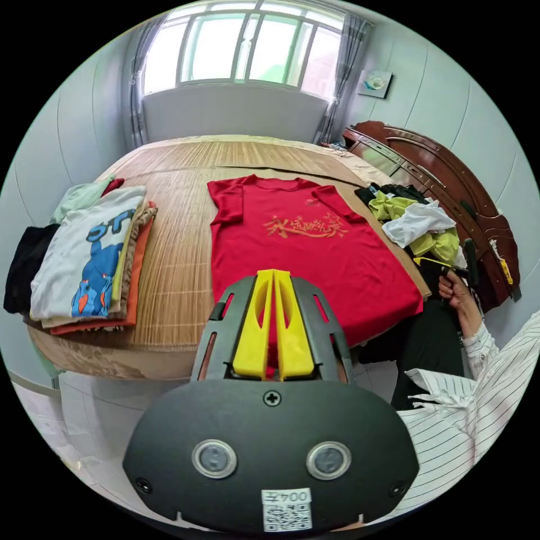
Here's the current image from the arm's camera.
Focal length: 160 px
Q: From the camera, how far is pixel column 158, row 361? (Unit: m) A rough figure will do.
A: Maybe 0.28 metres.
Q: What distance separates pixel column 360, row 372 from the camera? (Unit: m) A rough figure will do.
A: The depth is 0.90 metres.
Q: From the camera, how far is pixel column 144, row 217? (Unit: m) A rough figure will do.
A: About 0.39 metres from the camera.
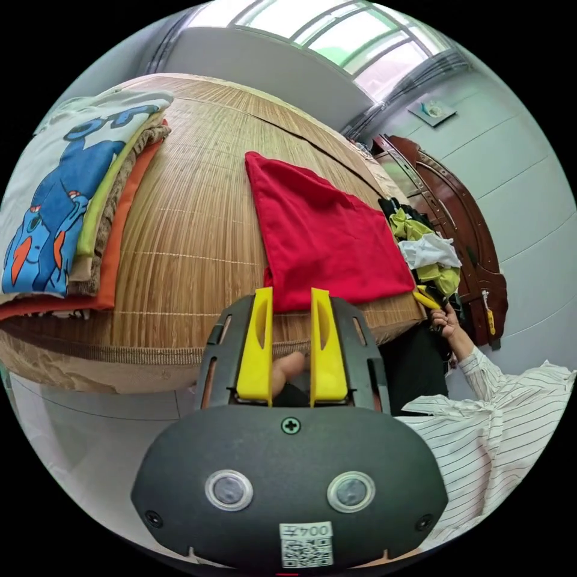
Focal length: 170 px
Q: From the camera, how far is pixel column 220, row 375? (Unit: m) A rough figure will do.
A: Maybe 0.07 metres.
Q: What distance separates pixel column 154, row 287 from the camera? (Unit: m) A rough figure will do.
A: The depth is 0.17 metres.
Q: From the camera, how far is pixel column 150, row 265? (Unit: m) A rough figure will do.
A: About 0.18 metres from the camera.
